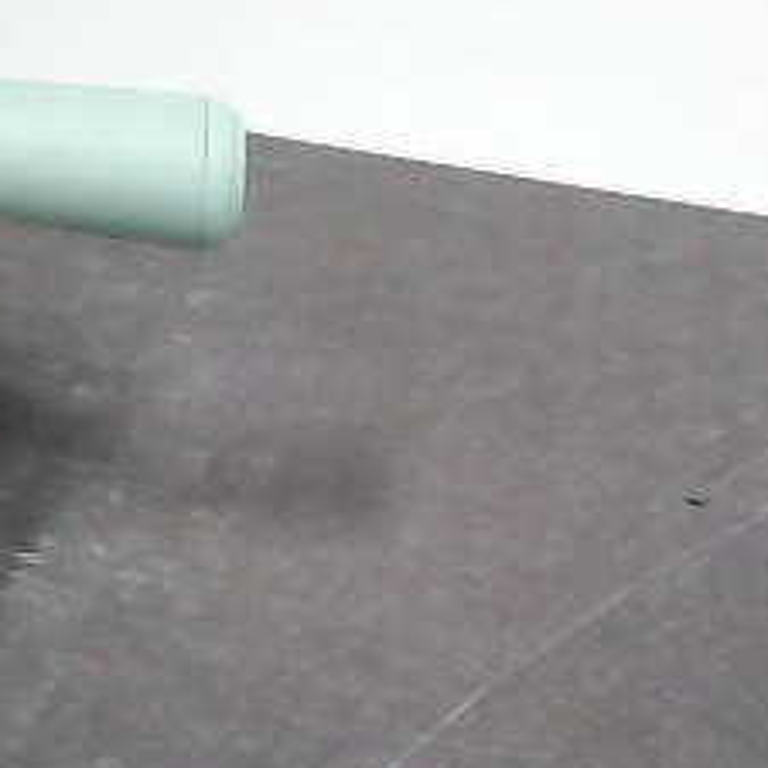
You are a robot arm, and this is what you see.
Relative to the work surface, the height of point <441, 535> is 0.000 meters.
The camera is 0.217 meters above the work surface.
